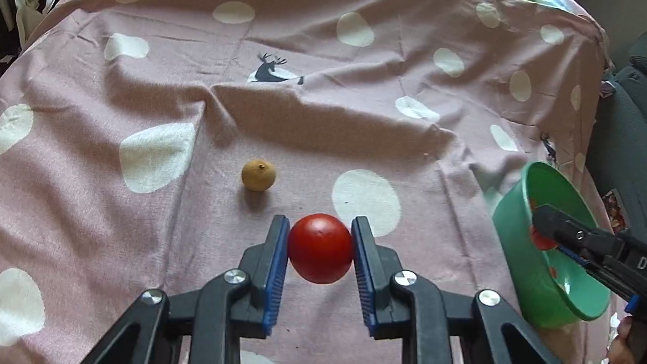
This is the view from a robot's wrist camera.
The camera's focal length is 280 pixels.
[request] Do you know how wide the small yellowish fruit at (258, 174) is in m? Leave out the unit.
[reply] 0.027
[request] Depth estimate for the small red tomato at (318, 242), please. I need it in m. Leave out the unit.
[reply] 0.105
[request] The small yellowish fruit at (258, 174) and the pink cloth at (415, 91): distance in m? Leave out the unit.
[reply] 0.296
[request] In terms of distance to the camera, which is greater: the pink cloth at (415, 91) or the small yellowish fruit at (258, 174)?
[reply] pink cloth
